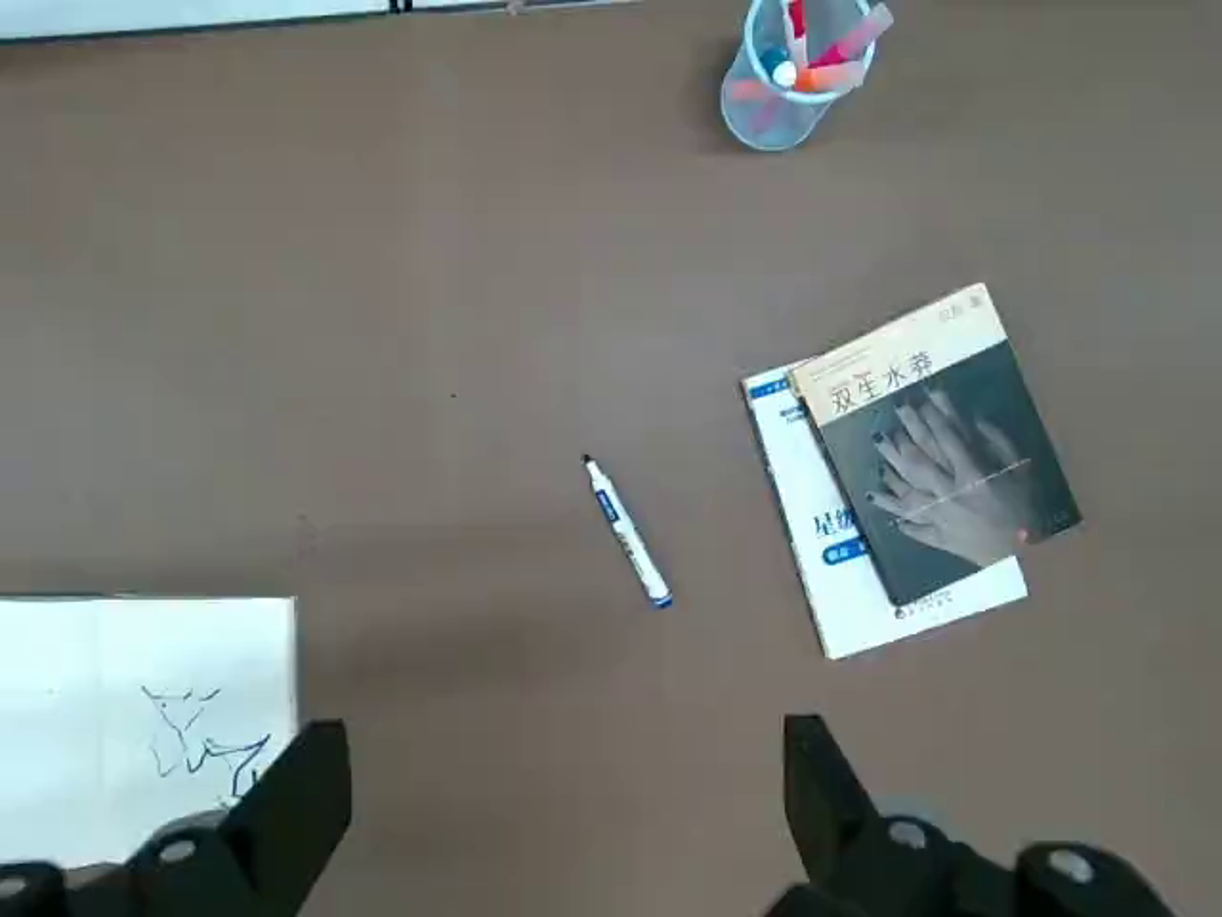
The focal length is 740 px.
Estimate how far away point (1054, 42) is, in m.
0.60
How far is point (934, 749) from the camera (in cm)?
61.3
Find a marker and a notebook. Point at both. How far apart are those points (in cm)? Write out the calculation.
Marker: at (613, 507), depth ≈ 58.8 cm
Notebook: at (923, 409), depth ≈ 58.0 cm
Difference in the image plane ≈ 25.5 cm
Depth difference = 58.8 - 58.0 = 0.8 cm
Straight-line distance = √(difference in the image plane² + depth difference²) = √(25.5² + 0.8²) = 25.5 cm
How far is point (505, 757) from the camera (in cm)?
60.2
